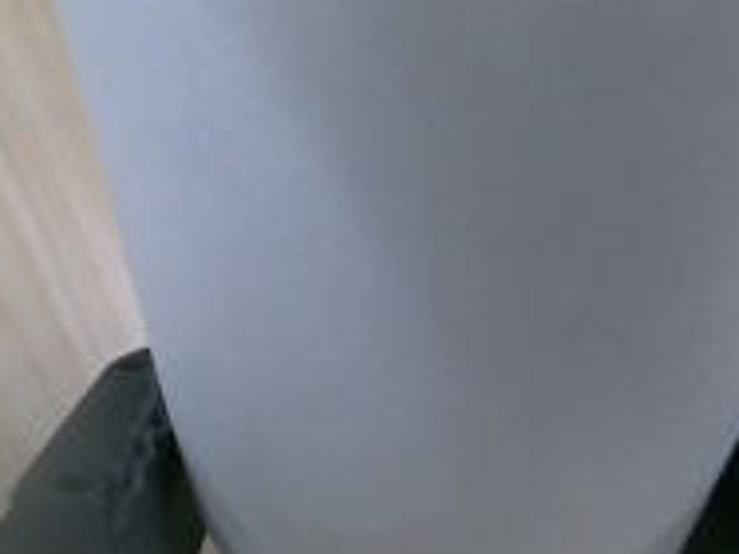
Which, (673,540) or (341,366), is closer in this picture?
(341,366)

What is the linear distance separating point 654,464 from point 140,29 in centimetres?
4.4

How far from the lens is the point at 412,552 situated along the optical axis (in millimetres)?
63

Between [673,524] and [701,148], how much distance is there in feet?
0.134

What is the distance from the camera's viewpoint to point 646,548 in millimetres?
71

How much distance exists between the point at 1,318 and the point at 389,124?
107 mm

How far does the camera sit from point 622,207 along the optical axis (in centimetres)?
4.4

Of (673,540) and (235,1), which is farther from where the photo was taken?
(673,540)

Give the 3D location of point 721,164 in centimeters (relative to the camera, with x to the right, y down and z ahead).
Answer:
(1.7, -0.5, 4.3)

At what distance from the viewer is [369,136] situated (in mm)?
42

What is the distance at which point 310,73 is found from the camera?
41mm

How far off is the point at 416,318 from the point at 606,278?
11 mm

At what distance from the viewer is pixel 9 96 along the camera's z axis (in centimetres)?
15.9

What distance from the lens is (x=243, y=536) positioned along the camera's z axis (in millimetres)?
73

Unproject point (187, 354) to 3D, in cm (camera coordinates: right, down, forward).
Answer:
(-1.3, 0.6, 6.1)

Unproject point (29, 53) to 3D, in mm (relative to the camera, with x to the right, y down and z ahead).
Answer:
(-65, -43, 168)

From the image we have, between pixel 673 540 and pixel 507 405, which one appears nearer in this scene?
pixel 507 405

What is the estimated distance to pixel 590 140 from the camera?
1.62 inches

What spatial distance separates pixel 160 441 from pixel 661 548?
4.5 centimetres

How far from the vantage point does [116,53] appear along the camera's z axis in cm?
4.7
